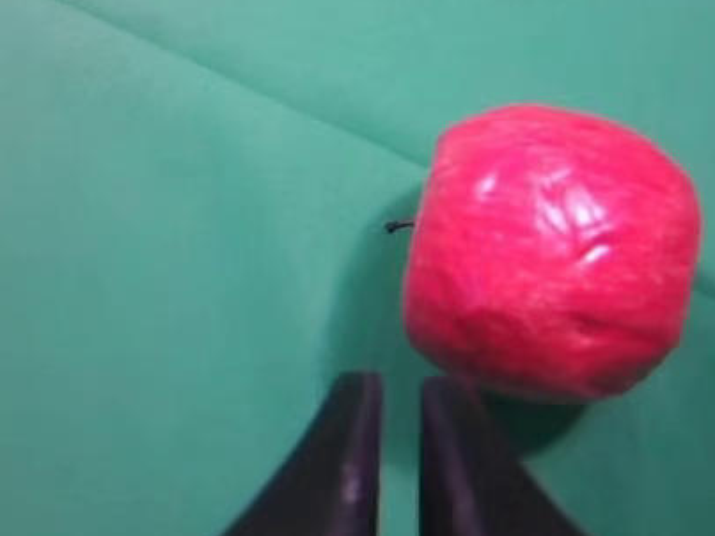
What does the glossy pinkish-red apple measure across?
2.6 inches.
